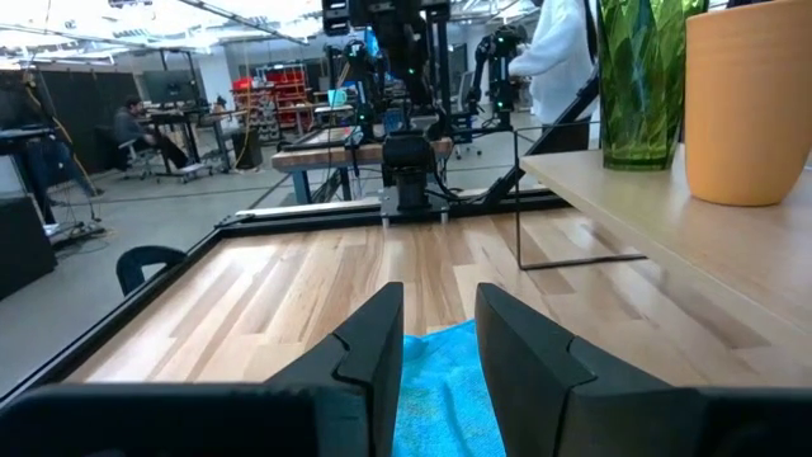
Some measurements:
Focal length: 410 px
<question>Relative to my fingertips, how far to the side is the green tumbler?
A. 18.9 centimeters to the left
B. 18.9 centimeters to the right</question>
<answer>B.</answer>
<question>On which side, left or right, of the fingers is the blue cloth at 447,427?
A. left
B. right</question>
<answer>B.</answer>
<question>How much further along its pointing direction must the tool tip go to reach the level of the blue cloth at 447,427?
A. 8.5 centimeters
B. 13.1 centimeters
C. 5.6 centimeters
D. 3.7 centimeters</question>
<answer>B.</answer>
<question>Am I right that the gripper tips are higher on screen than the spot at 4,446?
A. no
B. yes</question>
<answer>B.</answer>
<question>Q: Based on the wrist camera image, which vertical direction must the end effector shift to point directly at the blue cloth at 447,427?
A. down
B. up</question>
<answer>A.</answer>
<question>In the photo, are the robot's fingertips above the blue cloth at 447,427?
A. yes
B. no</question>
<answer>A.</answer>
